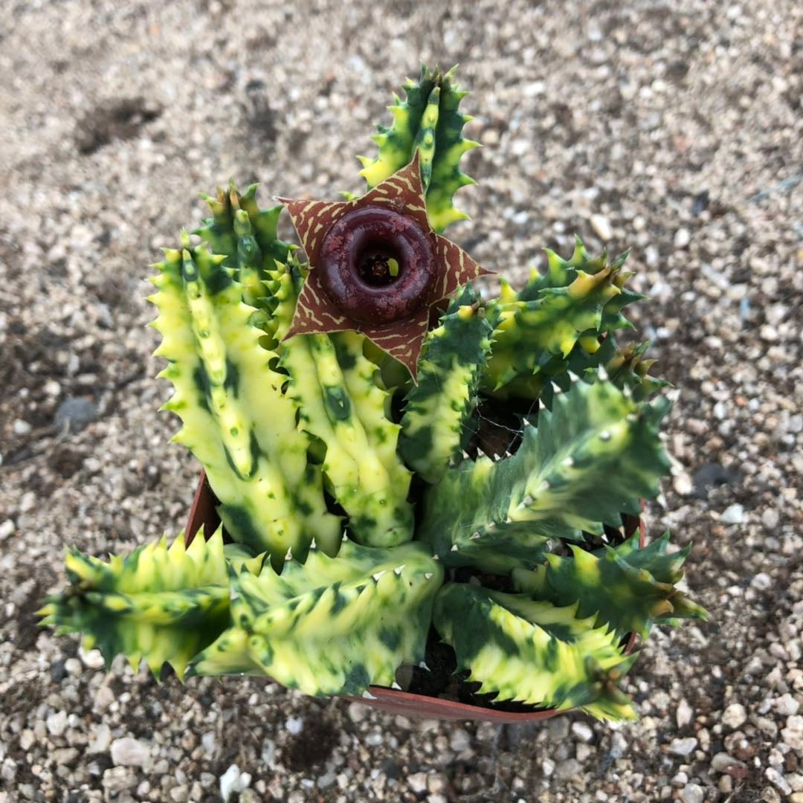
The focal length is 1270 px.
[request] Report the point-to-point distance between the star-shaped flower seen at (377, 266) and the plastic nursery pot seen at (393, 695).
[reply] Around 3.7 inches
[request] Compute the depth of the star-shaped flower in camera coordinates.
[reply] Around 10.4 inches
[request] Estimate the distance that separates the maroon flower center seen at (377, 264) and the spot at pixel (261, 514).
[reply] Around 2.5 inches
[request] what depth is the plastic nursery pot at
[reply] Around 11.1 inches
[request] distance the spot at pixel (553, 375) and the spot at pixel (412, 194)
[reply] Around 2.4 inches
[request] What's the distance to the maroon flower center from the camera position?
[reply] Around 10.4 inches
